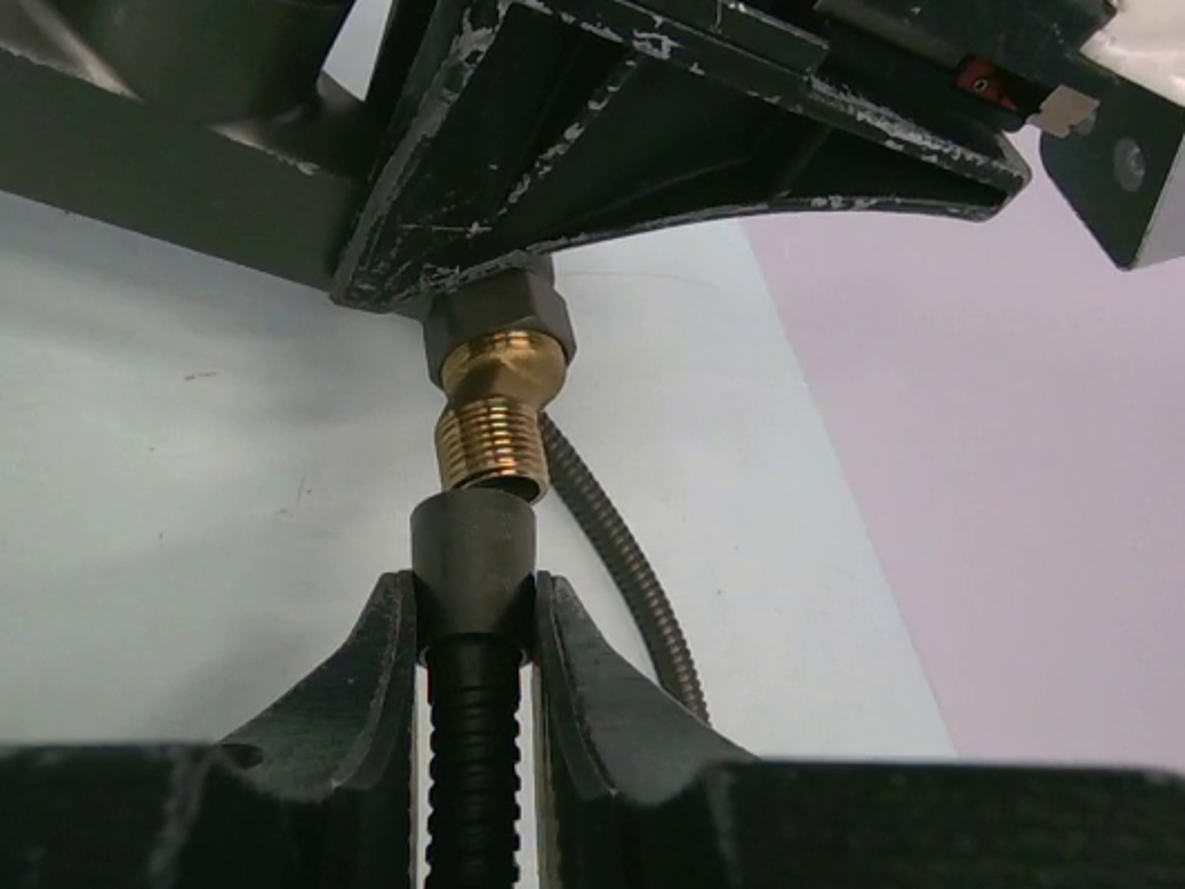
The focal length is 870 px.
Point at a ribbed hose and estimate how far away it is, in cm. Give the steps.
Position in the image: (473, 671)
Endpoints: (431, 829), (516, 830)
Size in the image = √((516 - 431)² + (830 - 829)²) = 85 px
True size ≈ 1.2 cm
Distance = focal length · true size / size in the image = 870 · 1.2 / 85 = 12.3 cm
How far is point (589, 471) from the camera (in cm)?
32.3
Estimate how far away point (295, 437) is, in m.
0.24
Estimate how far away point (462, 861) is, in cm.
11.5
